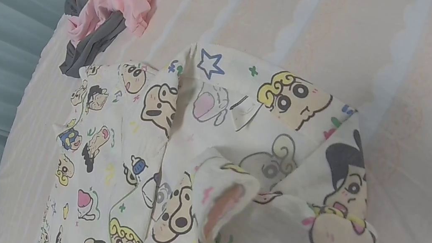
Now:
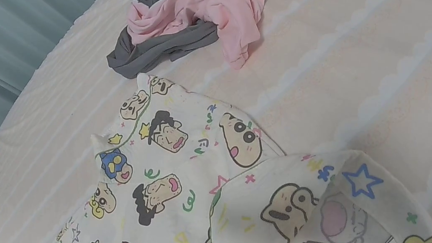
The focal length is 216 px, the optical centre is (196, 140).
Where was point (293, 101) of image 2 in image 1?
[171, 38]
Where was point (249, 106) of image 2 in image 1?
[146, 57]
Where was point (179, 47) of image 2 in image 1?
[104, 38]
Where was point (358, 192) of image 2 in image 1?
[210, 74]
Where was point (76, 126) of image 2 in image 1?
[49, 131]
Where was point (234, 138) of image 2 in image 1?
[128, 77]
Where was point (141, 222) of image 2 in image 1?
[88, 170]
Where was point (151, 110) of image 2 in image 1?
[88, 89]
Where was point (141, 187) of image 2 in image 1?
[86, 145]
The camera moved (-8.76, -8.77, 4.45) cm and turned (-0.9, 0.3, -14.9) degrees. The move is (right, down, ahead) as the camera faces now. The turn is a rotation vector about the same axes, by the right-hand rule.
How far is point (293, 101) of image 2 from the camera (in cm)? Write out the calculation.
Match in image 1: (171, 38)
Lens distortion: too large to triangulate
Depth by eye ≈ 18.8 cm
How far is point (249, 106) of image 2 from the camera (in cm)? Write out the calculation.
Match in image 1: (146, 57)
Lens distortion: too large to triangulate
Depth by eye ≈ 21.0 cm
